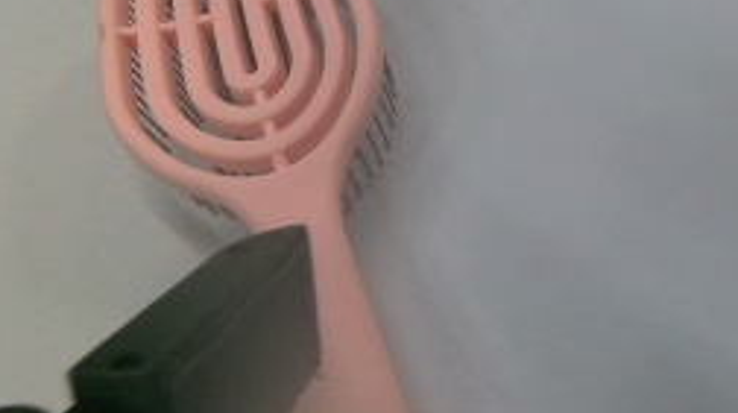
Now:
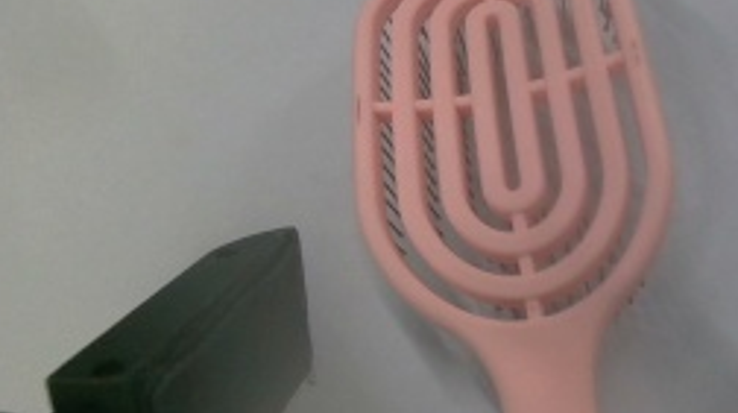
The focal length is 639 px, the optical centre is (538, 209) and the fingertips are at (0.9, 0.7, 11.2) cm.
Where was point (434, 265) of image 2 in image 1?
[191, 145]
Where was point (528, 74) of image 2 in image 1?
out of view
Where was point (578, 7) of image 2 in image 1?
out of view
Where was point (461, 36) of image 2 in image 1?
out of view
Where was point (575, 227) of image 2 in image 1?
[306, 91]
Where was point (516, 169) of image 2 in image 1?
[252, 57]
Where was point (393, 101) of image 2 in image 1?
[138, 24]
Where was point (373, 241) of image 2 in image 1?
[131, 140]
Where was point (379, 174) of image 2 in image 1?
[129, 87]
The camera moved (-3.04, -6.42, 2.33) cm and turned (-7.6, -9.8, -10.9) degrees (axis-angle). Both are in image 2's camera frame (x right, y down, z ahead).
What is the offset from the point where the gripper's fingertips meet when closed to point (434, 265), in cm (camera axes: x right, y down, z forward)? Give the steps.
Same point in image 1: (191, 145)
Lens distortion: small
Corrected for the turn = (191, 145) rotated by (7.6, 9.8, 10.9) degrees = (339, 14)
Parallax in y = 14 - 265 = -251 px
Pixels from centre = 14 - 209 = -195 px
Depth = (focal length * move down - pixels from centre * move ahead) / parallax = (639 * (-6.42) - (-195) * 2.33) / (-251) = (-4102.38 - (-454.35)) / (-251) = -3648.03 / (-251) = 14.5 cm
Right of the camera = (x - centre x) * depth / focal length = (434 - 538) * 14.5 / 639 = -2.4 cm
Down from the camera = (y - centre y) * depth / focal length = (265 - 209) * 14.5 / 639 = 1.3 cm
Offset = (right, down, depth) - fingertips = (-2.4, 1.3, 14.5) - (0.9, 0.7, 11.2) = (-3.3, 0.6, 3.3) cm
If I closed now, would that point be between the fingertips? no
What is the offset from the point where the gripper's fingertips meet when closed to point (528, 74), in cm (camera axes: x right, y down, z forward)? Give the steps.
Same point in image 1: out of view, so can't triangulate
Estimated depth: about 15.7 cm
Right of the camera = (x - centre x) * depth / focal length = (528 - 538) * 15.7 / 639 = -0.2 cm
Down from the camera = (y - centre y) * depth / focal length = (74 - 209) * 15.7 / 639 = -3.3 cm
Offset = (right, down, depth) - fingertips = (-0.2, -3.3, 15.7) - (0.9, 0.7, 11.2) = (-1.1, -4.0, 4.5) cm
If I closed now, would that point be between the fingertips? no
